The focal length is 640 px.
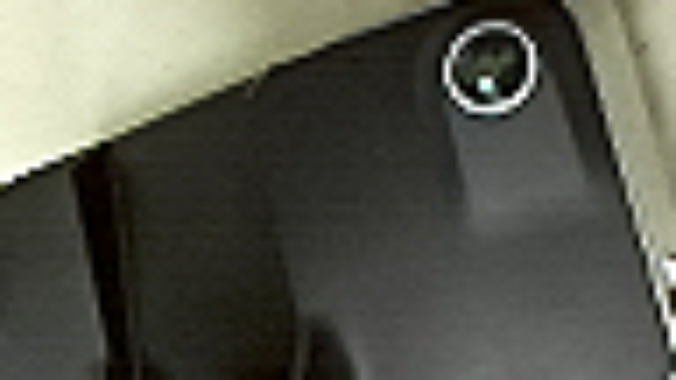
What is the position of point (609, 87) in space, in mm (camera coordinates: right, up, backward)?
(156, 59, -382)

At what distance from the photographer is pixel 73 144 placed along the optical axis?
891 mm

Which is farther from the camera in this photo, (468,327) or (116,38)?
(116,38)

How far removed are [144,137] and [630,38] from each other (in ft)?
1.484

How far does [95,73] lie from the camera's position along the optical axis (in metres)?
0.863

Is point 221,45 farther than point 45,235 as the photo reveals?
Yes

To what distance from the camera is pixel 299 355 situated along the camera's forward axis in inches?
16.71

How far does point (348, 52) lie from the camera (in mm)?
429

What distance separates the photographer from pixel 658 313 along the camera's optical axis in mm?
358

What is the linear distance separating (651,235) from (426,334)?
0.143 metres

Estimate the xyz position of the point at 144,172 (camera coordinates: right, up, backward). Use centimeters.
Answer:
(-17.4, 1.6, -56.5)

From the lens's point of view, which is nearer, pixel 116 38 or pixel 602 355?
pixel 602 355

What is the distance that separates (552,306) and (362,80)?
0.185 metres

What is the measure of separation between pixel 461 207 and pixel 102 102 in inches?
24.60

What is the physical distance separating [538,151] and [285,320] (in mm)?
222

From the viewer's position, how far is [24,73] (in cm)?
91.5

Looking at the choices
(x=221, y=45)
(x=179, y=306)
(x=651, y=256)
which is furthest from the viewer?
(x=221, y=45)

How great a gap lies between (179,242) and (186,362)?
0.103 m

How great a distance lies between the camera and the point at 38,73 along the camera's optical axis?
90.4 cm

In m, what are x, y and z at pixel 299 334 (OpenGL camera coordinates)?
(-0.027, -0.102, -0.440)

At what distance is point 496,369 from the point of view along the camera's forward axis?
392 mm

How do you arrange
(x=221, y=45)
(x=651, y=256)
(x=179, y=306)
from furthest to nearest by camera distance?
1. (x=221, y=45)
2. (x=179, y=306)
3. (x=651, y=256)

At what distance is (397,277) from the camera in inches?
16.44
